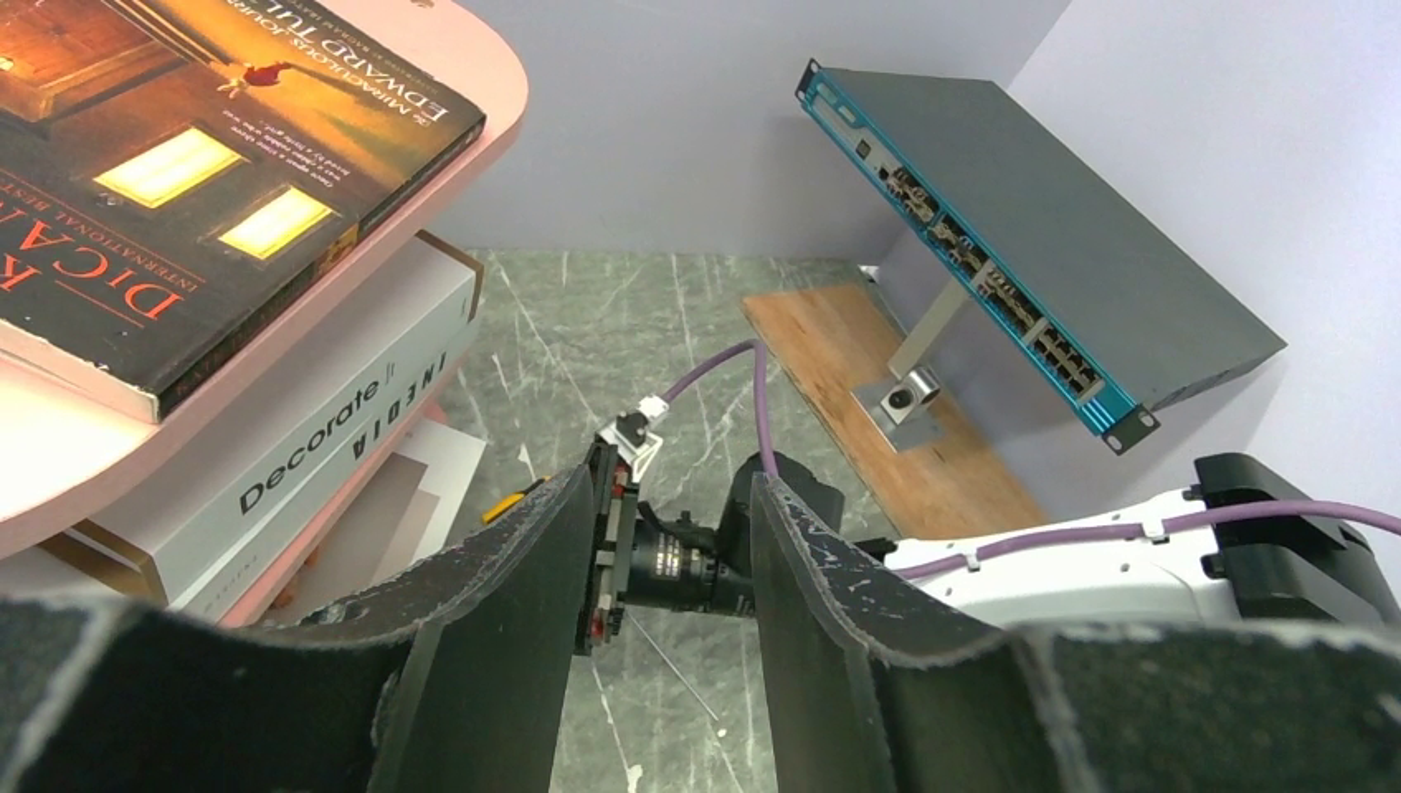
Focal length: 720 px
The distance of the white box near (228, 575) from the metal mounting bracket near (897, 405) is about 720 mm.
